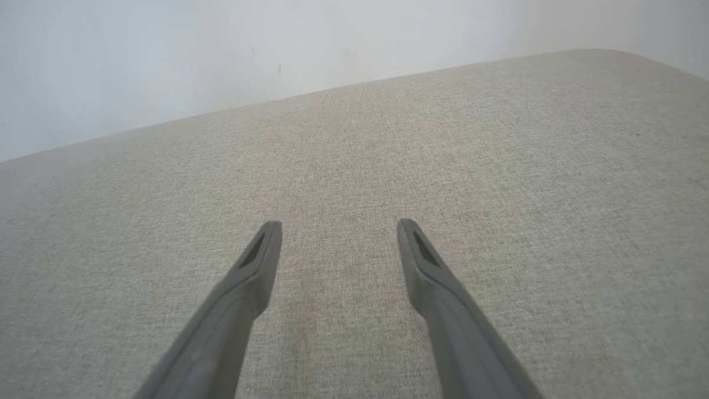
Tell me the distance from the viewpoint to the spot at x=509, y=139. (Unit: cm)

20.5

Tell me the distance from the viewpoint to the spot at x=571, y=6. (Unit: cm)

47.4

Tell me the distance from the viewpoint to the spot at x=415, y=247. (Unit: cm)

9.5

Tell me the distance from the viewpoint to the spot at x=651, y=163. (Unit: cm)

16.9

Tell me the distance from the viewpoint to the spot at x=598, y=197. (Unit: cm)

15.4

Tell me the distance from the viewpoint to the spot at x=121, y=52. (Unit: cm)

49.6

